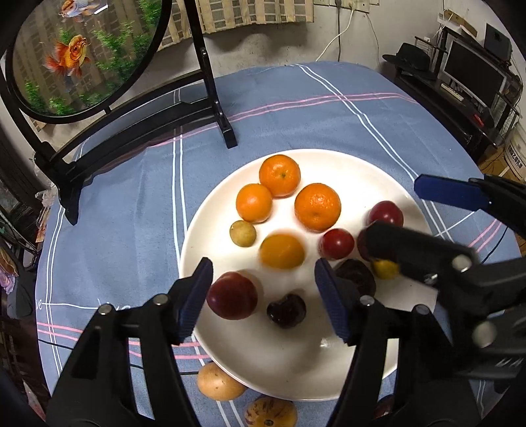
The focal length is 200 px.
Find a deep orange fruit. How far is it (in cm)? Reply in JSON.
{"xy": [254, 197], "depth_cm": 19.1}
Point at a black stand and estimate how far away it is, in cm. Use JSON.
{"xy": [105, 156], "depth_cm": 27.4}
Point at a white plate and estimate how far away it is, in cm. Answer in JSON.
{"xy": [304, 362], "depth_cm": 13.6}
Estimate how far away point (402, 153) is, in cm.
24.0
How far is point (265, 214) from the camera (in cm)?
19.5
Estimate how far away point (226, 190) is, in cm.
21.0
